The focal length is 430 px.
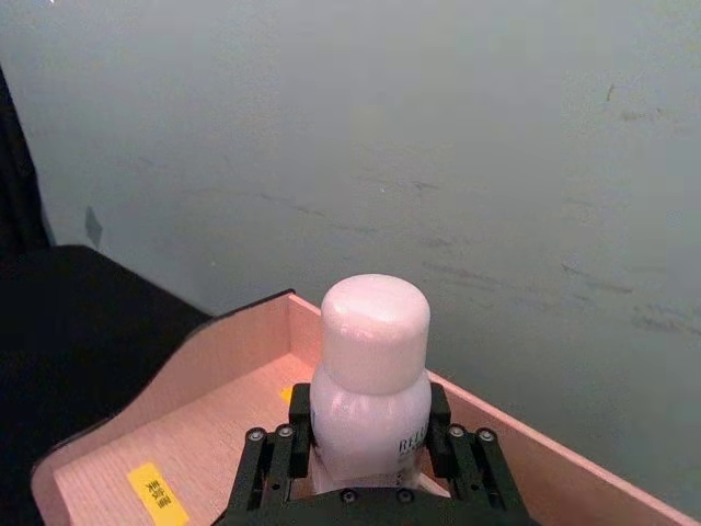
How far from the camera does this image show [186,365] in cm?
28.8

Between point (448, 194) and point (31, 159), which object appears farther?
point (31, 159)

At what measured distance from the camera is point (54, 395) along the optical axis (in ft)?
1.39

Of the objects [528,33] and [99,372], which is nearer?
[528,33]

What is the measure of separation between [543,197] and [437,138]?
0.08m

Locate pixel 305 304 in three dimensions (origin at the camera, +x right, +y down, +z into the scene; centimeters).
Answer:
(-3.2, 3.1, 32.4)

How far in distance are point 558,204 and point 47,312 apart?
611 mm

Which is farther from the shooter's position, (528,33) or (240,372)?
(240,372)

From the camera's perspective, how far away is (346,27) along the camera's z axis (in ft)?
1.01

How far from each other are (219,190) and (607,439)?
0.41 metres

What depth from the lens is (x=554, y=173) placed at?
25.5cm

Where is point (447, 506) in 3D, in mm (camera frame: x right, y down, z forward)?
(23, 57, 99)

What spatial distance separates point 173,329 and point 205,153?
8.70 inches

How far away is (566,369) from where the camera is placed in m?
0.29

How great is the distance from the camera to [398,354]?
124 mm

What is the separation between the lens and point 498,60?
0.25 meters

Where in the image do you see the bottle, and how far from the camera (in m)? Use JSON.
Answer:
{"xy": [372, 374], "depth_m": 0.126}

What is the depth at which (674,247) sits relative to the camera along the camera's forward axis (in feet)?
0.75
